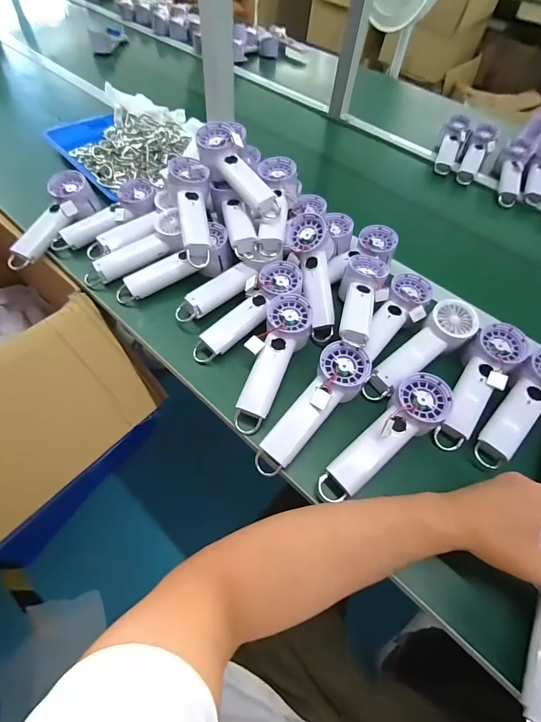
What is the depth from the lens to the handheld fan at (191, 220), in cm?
54.6
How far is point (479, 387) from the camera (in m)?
0.447
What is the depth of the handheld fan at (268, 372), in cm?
46.0
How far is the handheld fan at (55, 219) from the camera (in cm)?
58.8
